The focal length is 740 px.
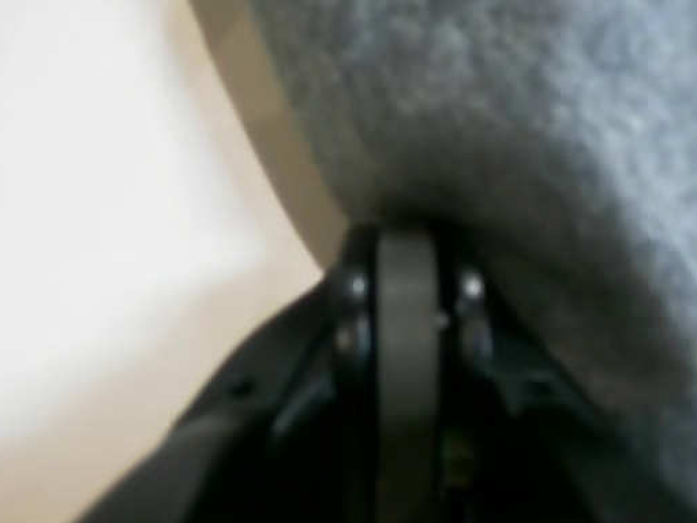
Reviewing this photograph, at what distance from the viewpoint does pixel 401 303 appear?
0.095m

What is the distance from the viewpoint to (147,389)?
11.1 cm

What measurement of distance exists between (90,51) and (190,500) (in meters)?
0.078

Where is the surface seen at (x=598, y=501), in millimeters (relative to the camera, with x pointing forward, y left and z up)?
(65, -23, -22)

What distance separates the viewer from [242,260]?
4.55 inches

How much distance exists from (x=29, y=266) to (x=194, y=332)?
0.026m

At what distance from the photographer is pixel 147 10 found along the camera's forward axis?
0.397 ft

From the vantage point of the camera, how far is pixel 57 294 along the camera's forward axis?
112 millimetres

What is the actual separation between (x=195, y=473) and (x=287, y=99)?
2.59 inches

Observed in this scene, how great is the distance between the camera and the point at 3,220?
0.113 metres

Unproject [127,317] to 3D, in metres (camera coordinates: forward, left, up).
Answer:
(0.112, 0.033, -0.009)

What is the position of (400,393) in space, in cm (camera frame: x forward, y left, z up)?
(9.2, -0.7, -1.7)

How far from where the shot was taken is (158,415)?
0.110 meters

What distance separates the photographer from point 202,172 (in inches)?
4.63

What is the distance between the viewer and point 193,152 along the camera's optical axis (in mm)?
118

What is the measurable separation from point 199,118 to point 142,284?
2.7cm

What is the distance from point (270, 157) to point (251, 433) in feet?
0.173
